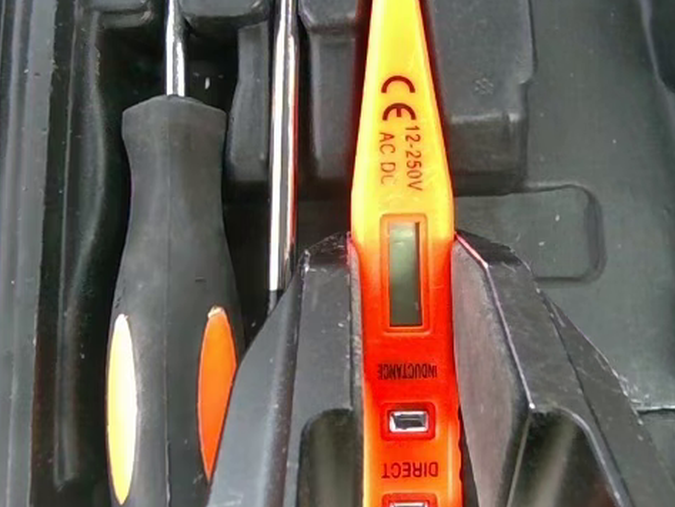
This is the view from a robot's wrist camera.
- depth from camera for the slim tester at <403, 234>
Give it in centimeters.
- 9.4 cm.
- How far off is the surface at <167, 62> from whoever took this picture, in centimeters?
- 11.1 cm.
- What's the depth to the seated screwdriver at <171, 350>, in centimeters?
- 9.5 cm.
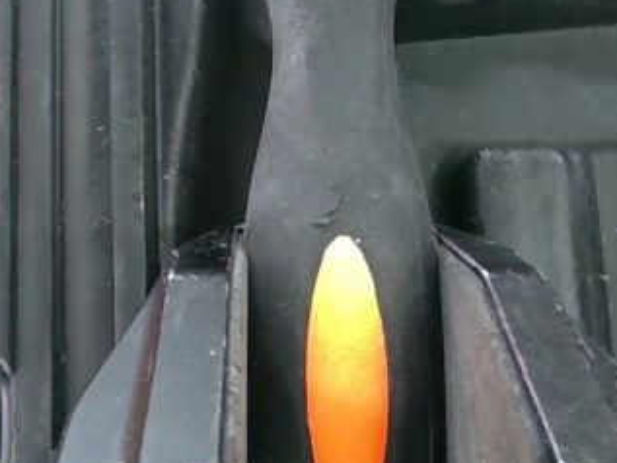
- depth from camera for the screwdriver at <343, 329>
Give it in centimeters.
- 7.7 cm.
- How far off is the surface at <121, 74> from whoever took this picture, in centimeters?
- 9.3 cm.
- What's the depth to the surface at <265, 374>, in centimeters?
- 7.8 cm.
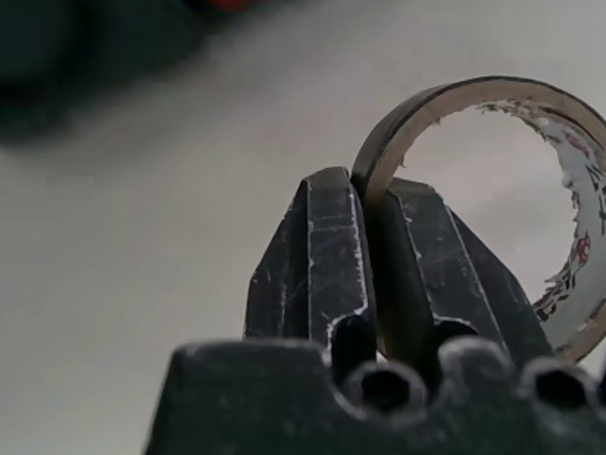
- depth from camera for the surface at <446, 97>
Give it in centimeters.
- 8.9 cm.
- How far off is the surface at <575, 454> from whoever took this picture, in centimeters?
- 5.4 cm.
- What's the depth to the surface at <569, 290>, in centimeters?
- 10.5 cm.
